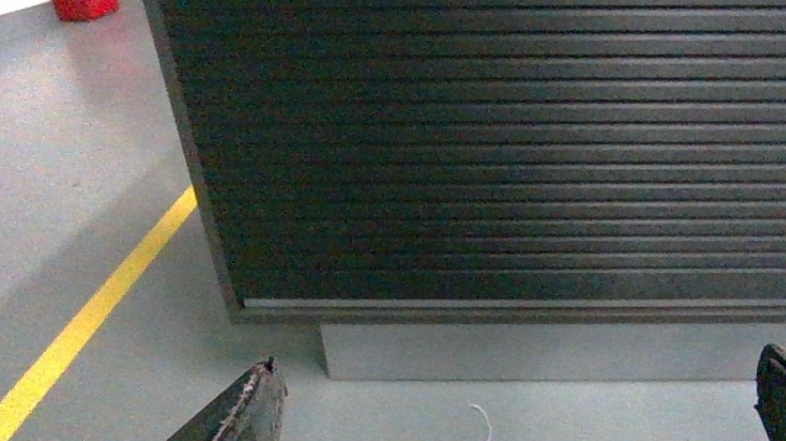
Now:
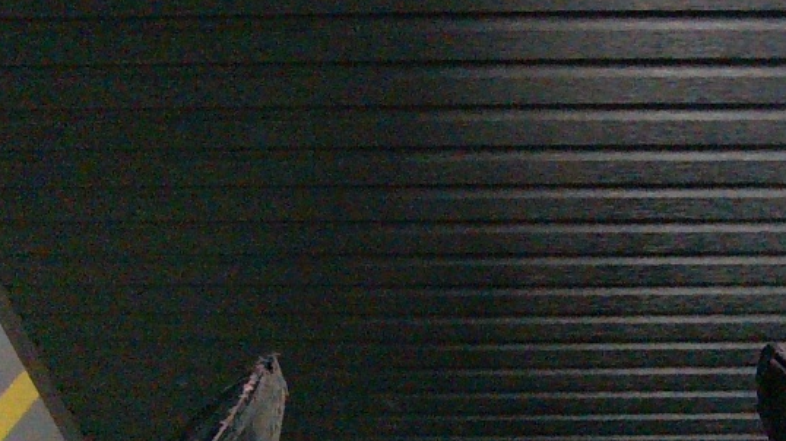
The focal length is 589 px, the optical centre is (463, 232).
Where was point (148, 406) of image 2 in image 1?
[265, 232]
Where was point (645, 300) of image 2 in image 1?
[584, 150]
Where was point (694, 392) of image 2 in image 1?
[621, 221]
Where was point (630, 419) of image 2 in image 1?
[580, 243]
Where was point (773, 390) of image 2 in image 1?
on the gripper
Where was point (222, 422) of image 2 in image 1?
on the gripper
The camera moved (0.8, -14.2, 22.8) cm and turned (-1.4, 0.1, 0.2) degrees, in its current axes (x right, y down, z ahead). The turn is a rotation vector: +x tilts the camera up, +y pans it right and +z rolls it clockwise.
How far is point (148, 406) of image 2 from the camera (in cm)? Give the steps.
In image 1: (265, 232)
Lens distortion: small
With the camera's turn undone = (265, 232) rotated by (1.4, -0.1, -0.2) degrees = (264, 218)
Disparity in y = 218 - 406 = -188 px
Pixels from centre = 218 - 232 = -14 px
Depth = (focal length * move down - pixels from centre * move ahead) / disparity = (589 * (-14.2) - (-14) * 22.8) / (-188) = (-8363.8 - (-319.2)) / (-188) = -8044.6 / (-188) = 42.8 cm
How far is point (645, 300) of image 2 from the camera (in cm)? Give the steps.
In image 1: (584, 150)
Lens distortion: small
With the camera's turn undone = (584, 150) rotated by (1.4, -0.1, -0.2) degrees = (583, 135)
Disparity in y = 135 - 300 = -165 px
Pixels from centre = 135 - 232 = -97 px
Depth = (focal length * move down - pixels from centre * move ahead) / disparity = (589 * (-14.2) - (-97) * 22.8) / (-165) = (-8363.8 - (-2211.6)) / (-165) = -6152.2 / (-165) = 37.3 cm
